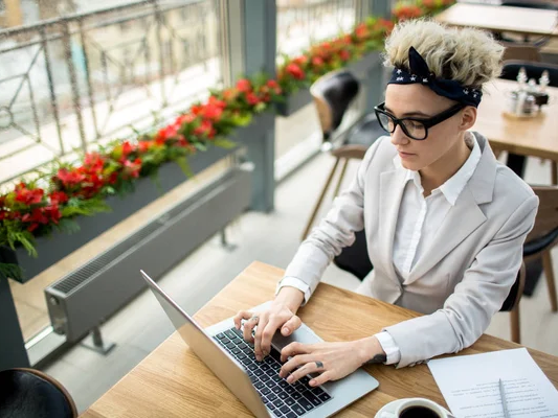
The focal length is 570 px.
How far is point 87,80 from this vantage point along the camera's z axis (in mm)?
2428

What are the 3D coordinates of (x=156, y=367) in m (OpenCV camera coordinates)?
(-0.27, 0.34, 1.24)

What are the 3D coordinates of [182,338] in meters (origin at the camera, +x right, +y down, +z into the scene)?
(-0.22, 0.29, 1.30)

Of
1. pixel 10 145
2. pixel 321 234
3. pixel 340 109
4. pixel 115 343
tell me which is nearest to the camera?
pixel 321 234

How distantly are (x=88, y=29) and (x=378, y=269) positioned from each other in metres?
1.62

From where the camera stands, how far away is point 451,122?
1.29 m

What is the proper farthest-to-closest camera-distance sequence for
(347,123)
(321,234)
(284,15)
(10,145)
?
1. (347,123)
2. (284,15)
3. (10,145)
4. (321,234)

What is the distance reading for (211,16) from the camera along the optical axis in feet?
10.0

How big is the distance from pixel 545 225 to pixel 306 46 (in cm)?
229

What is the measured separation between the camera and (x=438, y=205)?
4.75ft

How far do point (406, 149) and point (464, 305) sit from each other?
38cm

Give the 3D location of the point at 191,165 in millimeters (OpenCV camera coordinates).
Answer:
(-413, -204, 2685)

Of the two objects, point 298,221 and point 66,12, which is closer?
point 66,12

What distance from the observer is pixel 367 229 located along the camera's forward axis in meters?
1.58

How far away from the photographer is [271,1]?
119 inches

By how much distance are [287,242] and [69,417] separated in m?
1.83

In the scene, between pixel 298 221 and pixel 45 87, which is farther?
pixel 298 221

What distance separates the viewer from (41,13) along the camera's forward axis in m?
2.14

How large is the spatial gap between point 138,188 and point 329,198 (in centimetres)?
157

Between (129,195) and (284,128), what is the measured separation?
2.26 metres

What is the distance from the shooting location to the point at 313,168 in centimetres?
418

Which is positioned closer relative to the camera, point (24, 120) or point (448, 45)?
point (448, 45)

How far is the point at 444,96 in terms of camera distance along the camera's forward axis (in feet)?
4.07
